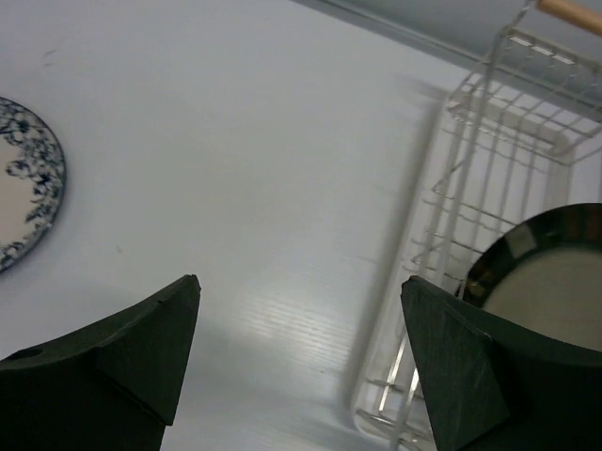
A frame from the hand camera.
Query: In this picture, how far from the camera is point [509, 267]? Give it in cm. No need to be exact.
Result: Approximately 34 centimeters
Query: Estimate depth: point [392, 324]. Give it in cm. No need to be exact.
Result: Approximately 41 centimeters
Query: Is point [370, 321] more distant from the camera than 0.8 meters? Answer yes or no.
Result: No
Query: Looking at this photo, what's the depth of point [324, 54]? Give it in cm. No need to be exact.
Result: Approximately 51 centimeters
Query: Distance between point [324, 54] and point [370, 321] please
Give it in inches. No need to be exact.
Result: Approximately 14 inches
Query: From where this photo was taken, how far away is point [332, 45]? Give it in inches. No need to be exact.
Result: Approximately 20 inches
